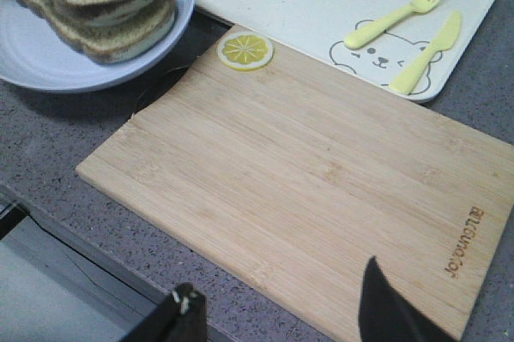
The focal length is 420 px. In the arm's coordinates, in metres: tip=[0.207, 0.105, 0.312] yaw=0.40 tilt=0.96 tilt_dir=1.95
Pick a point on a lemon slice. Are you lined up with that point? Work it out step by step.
Lemon slice: pixel (246, 51)
Going straight down, the gripper lands: below the picture
Offset right in the picture ≈ -0.027 m
Offset up in the picture ≈ 0.336 m
Picture right, in the arm's axes = (cos(yaw), sin(yaw)) = (cos(0.40), sin(0.40)) = (0.921, 0.389)
Picture up, in the arm's axes = (-sin(yaw), cos(yaw)) = (-0.389, 0.921)
Move = offset right × picture right + offset up × picture up = -0.027 × (0.921, 0.389) + 0.336 × (-0.389, 0.921) = (-0.156, 0.299) m
Target = tip + move = (0.207, 0.105) + (-0.156, 0.299) = (0.051, 0.404) m
Distance to move = √((-0.156)² + 0.299²) = 0.337 m
Lined up (within 0.02 m)? 0.337 ≥ 0.02, so no
